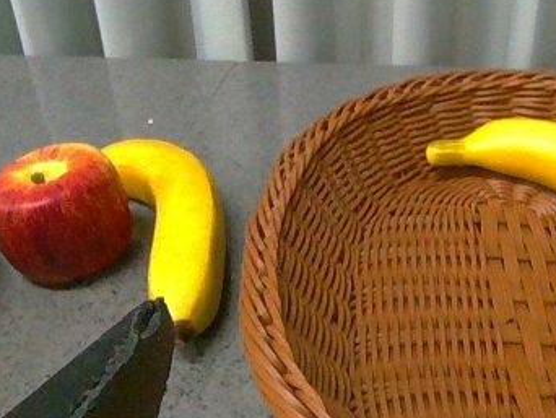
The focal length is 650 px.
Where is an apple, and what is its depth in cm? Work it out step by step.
Pixel: (56, 207)
Endpoints: (29, 154), (90, 276)
Size in pixels = √((90 - 29)² + (276 - 154)²) = 136 px
Real size ≈ 7.2 cm
Distance from the camera = focal length × real size / size in pixels = 650 × 7.2 / 136 = 34.4 cm
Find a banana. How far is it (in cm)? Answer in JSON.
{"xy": [163, 176], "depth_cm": 37.0}
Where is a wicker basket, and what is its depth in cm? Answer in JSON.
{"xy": [434, 363], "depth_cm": 28.5}
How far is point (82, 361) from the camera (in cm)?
8.3
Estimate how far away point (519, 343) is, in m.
0.295
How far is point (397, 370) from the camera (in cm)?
28.0
